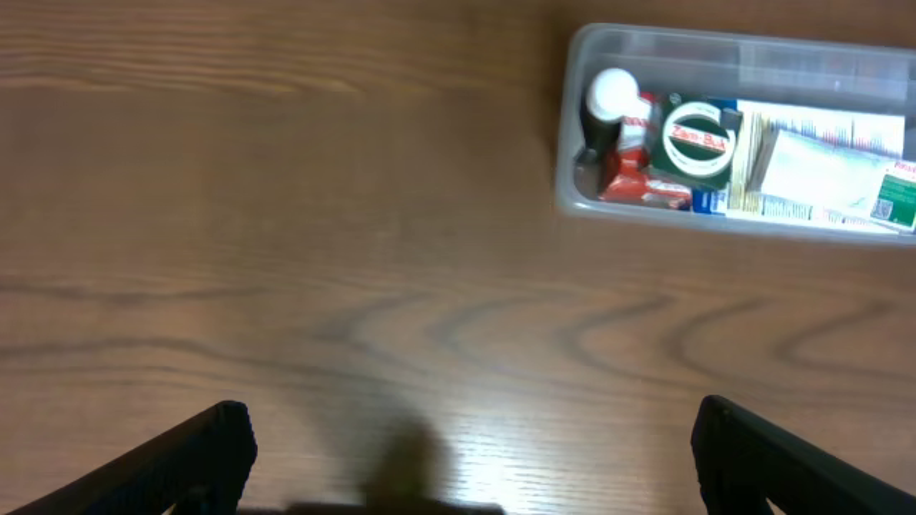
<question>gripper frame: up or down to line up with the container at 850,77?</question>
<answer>In the tool frame, pointing straight at the container at 850,77 requires the gripper to move up.</answer>
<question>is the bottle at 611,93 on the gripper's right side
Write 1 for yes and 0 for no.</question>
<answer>1</answer>
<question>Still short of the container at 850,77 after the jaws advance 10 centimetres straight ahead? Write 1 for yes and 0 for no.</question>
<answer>1</answer>
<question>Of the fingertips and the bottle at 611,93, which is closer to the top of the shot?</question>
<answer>The bottle at 611,93 is nearer the top of the shot than the fingertips.</answer>
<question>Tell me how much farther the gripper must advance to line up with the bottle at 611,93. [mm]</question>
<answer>Along where the gripper points, the separation between its tips and the bottle at 611,93 is 251 millimetres.</answer>
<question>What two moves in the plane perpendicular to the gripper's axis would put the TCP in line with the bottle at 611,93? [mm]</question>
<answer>To line the gripper up with the bottle at 611,93 in its own frame, it should move 98 millimetres right and 36 millimetres up.</answer>
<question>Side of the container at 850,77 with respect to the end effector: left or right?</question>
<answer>The side of the gripper that the container at 850,77 is on is the right.</answer>
